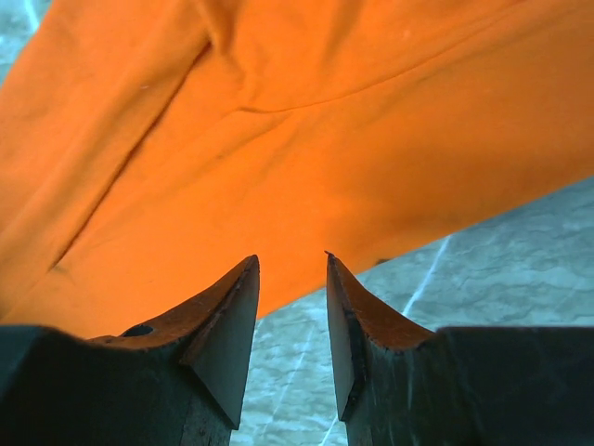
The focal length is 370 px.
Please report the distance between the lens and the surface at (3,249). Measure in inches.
11.2 inches
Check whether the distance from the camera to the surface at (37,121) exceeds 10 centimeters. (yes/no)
Yes
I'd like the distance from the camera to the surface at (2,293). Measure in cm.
30.5 centimeters
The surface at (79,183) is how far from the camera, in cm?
23.5 centimeters
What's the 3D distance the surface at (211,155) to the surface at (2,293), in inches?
10.0 inches
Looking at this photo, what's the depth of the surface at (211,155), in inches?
7.6 inches
